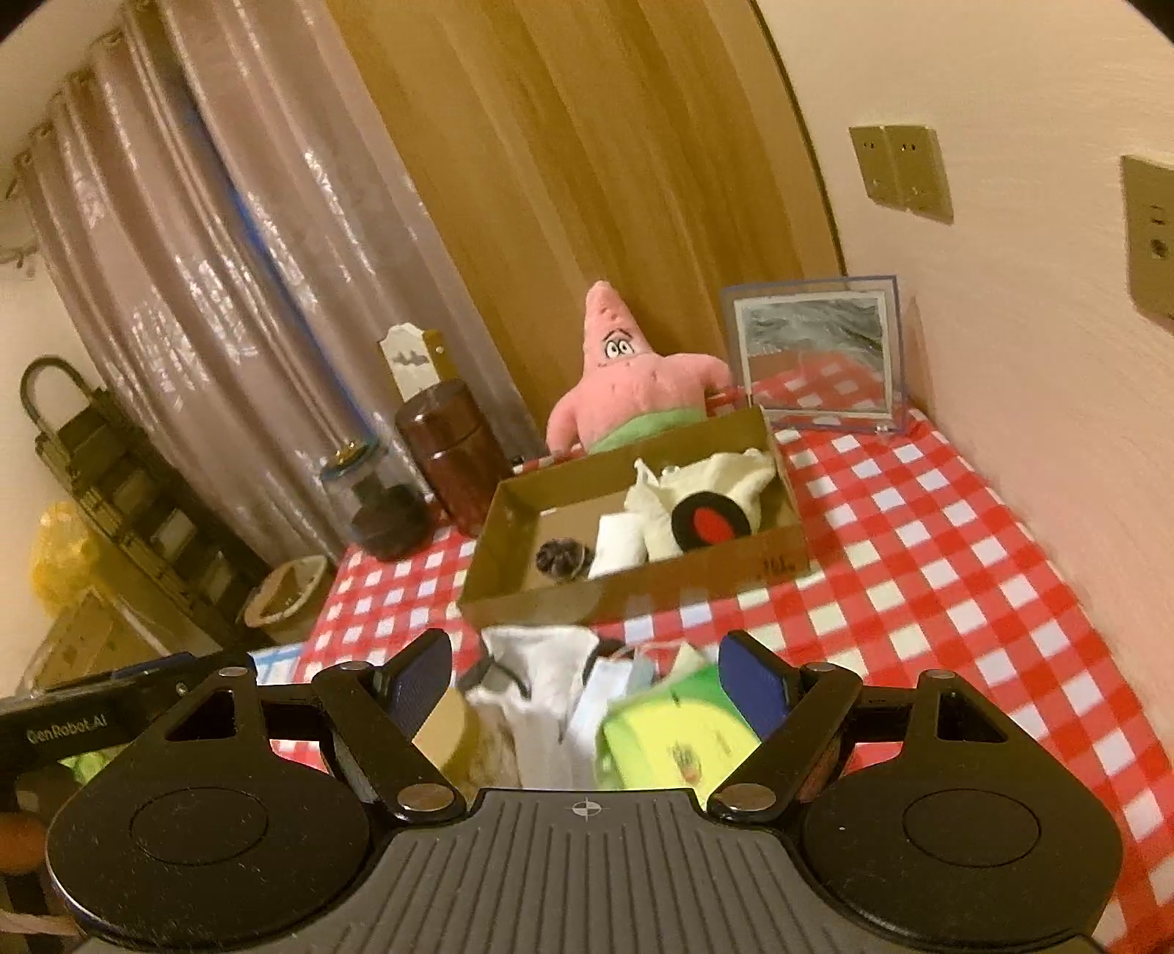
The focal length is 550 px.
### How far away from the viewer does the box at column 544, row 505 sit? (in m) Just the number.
0.700

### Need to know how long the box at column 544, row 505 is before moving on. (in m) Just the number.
0.357

